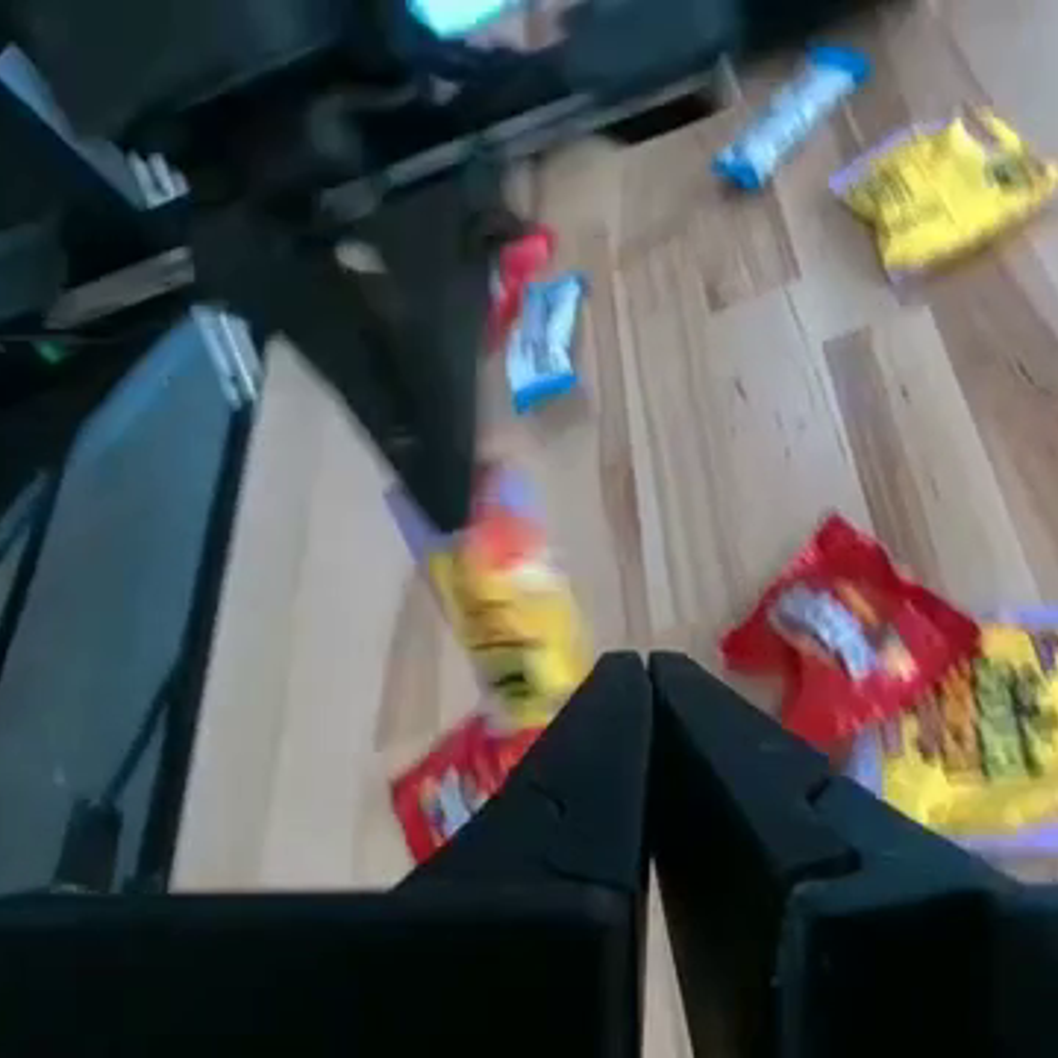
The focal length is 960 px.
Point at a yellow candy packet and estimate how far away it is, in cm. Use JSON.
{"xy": [953, 180], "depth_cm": 39.2}
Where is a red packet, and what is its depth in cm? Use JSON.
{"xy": [850, 630], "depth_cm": 30.4}
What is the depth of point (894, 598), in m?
0.304
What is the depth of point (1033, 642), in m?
0.290
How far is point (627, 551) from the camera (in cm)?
38.8
